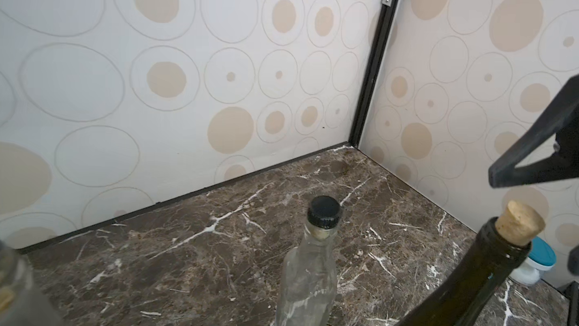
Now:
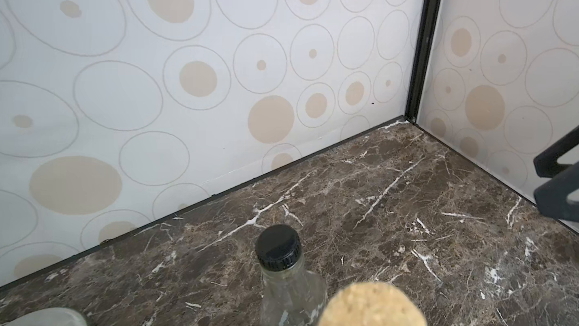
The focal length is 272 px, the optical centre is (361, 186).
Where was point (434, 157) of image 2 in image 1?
[378, 178]
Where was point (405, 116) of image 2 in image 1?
[349, 143]
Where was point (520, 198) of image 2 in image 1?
[445, 213]
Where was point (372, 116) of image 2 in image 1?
[322, 139]
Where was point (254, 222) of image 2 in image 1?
[213, 230]
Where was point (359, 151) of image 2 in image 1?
[312, 169]
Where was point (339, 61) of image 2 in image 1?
[300, 85]
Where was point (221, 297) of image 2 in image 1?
[184, 304]
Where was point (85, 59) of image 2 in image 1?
[47, 38]
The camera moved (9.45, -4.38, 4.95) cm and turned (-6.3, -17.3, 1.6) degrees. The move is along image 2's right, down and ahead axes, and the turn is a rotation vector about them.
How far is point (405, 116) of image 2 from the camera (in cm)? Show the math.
Match in image 1: (349, 143)
Lens distortion: small
Without the rotation = (349, 143) rotated by (6.3, 17.3, -1.6) degrees = (432, 109)
Parallax in x = 432 - 405 = 27 px
Pixels from centre = 432 - 361 = 71 px
Depth = (focal length * move right - pixels from centre * move ahead) / parallax = (272 * 9.45 - 71 * 4.95) / 27 = (2570.4 - 351.45) / 27 = 2218.95 / 27 = 82.2 cm
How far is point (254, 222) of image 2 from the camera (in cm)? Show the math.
Match in image 1: (213, 230)
Lens distortion: small
Without the rotation = (213, 230) rotated by (6.3, 17.3, -1.6) degrees = (309, 199)
Parallax in x = 309 - 254 = 55 px
Pixels from centre = 309 - 361 = -52 px
Depth = (focal length * move right - pixels from centre * move ahead) / parallax = (272 * 9.45 - (-52) * 4.95) / 55 = (2570.4 - (-257.4)) / 55 = 2827.8 / 55 = 51.4 cm
